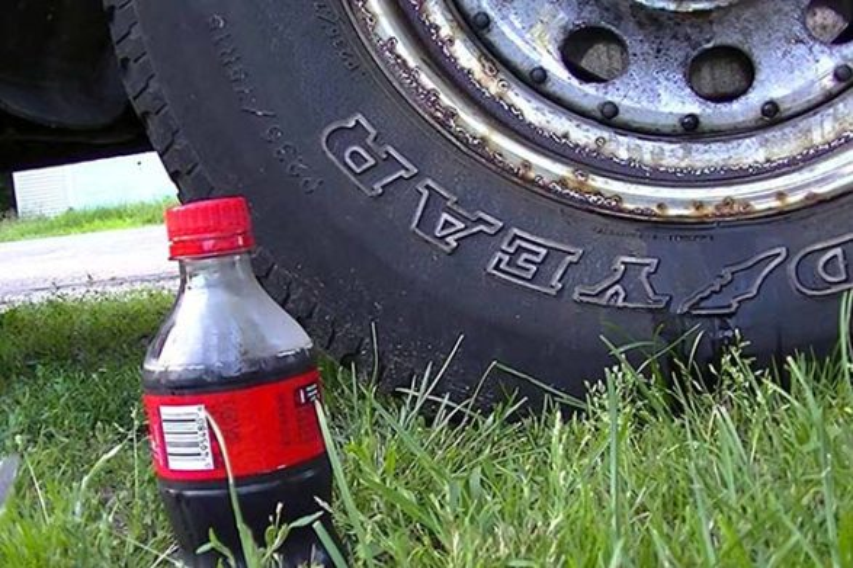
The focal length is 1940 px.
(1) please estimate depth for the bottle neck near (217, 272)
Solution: 72.6 centimeters.
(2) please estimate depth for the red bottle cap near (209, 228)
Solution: 70.3 centimeters.
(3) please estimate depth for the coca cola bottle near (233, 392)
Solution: 69.0 centimeters.
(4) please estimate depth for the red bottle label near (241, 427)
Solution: 68.8 centimeters.
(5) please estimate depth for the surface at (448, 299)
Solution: 82.5 centimeters.
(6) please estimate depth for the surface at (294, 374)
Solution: 70.5 centimeters.
